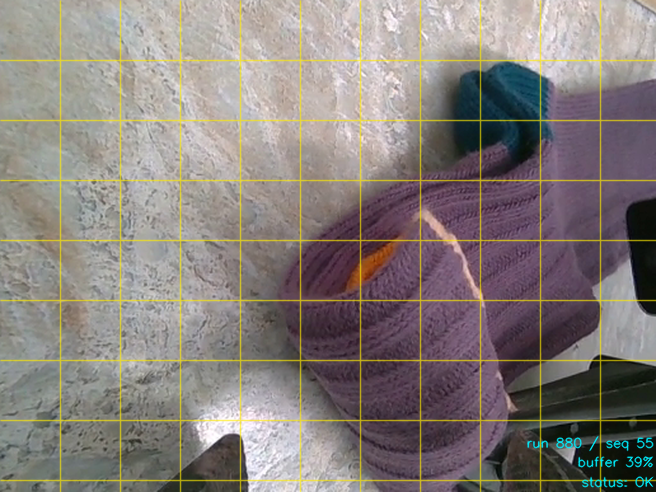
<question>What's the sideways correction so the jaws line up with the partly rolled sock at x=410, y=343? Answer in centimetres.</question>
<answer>right 0.6</answer>
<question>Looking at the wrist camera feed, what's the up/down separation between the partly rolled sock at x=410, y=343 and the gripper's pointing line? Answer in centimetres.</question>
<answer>up 2.0</answer>
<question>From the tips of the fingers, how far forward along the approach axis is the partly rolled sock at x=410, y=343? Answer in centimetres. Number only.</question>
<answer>1.0</answer>
